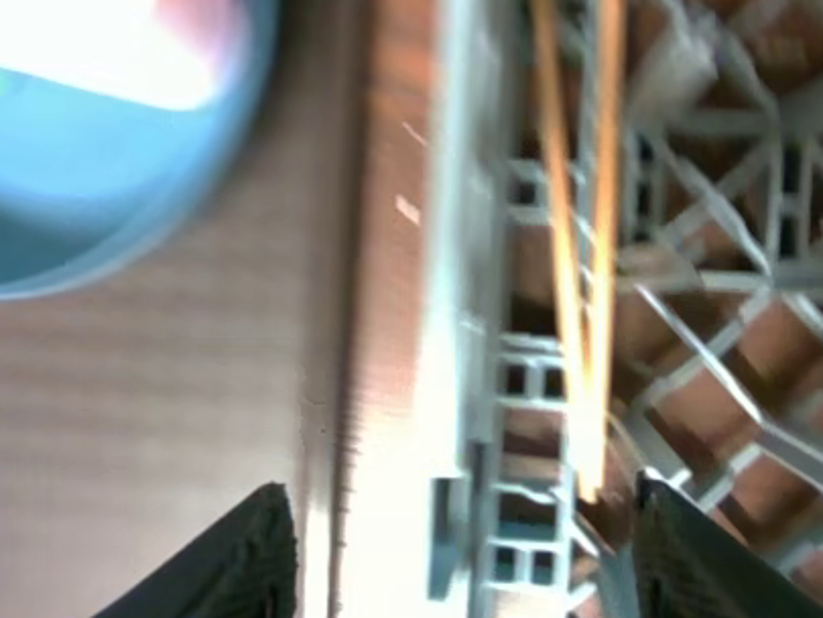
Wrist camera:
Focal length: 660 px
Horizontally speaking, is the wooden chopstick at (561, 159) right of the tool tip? Yes.
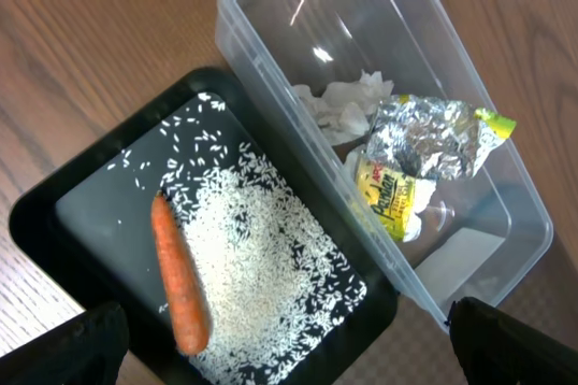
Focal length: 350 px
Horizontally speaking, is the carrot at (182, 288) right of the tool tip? No.
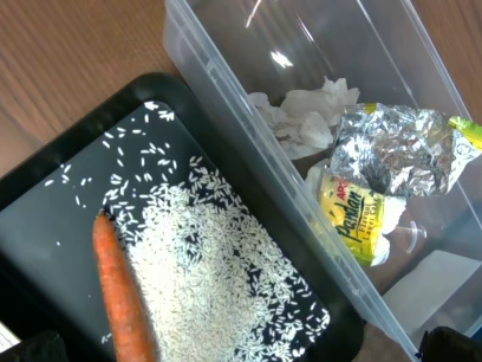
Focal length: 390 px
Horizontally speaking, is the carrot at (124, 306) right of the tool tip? No.
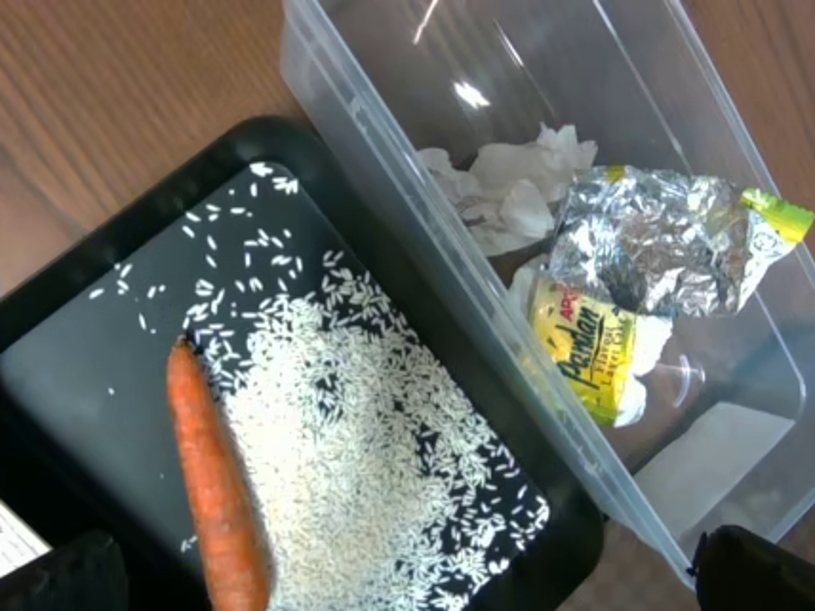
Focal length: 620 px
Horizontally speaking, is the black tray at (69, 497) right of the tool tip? No.
